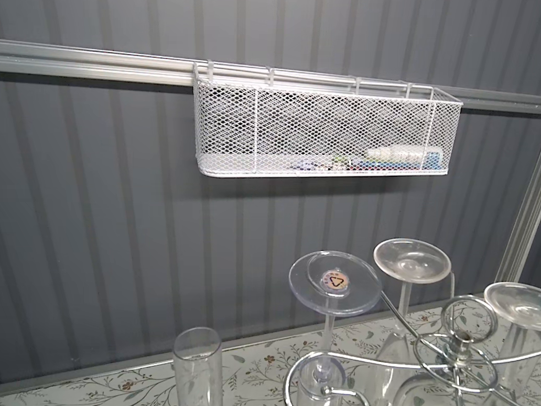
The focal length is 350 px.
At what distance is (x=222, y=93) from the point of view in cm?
43.7

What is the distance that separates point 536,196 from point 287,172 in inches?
26.79

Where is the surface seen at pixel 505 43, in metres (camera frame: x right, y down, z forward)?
(0.444, -0.281, 0.633)

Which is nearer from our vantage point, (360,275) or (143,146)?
(360,275)

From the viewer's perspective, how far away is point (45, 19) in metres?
0.484

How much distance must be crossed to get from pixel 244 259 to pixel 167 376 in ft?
0.746

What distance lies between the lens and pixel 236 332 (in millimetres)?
723

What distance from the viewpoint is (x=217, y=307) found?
0.689 m

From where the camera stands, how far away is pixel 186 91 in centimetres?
54.3

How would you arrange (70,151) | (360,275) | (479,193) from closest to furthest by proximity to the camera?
1. (360,275)
2. (70,151)
3. (479,193)

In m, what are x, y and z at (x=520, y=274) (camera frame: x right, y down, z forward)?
(0.657, 0.175, 0.833)

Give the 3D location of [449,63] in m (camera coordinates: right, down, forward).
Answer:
(0.328, -0.236, 0.622)

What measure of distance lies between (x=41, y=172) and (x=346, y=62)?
18.65 inches

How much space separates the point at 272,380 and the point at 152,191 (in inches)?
14.18

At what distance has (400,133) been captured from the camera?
20.62 inches

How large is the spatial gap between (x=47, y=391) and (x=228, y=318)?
0.300m

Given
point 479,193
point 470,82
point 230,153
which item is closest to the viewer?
point 230,153

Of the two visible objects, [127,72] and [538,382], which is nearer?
[127,72]

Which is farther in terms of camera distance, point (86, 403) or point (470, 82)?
point (470, 82)

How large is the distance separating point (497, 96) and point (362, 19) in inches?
12.66

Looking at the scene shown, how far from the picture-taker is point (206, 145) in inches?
18.06

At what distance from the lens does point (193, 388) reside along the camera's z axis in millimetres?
350

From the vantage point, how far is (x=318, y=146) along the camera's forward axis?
0.495 m
